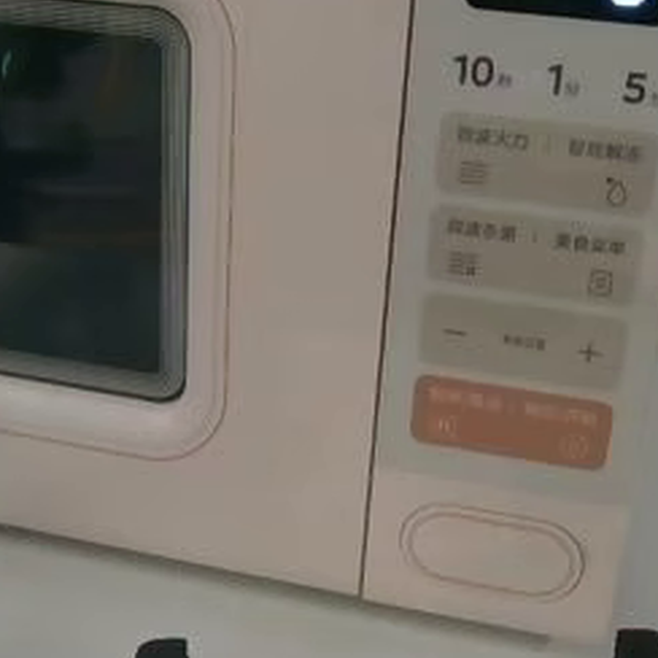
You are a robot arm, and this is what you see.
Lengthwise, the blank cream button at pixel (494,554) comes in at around 0.059 metres.
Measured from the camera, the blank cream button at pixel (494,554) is 0.339 metres away.
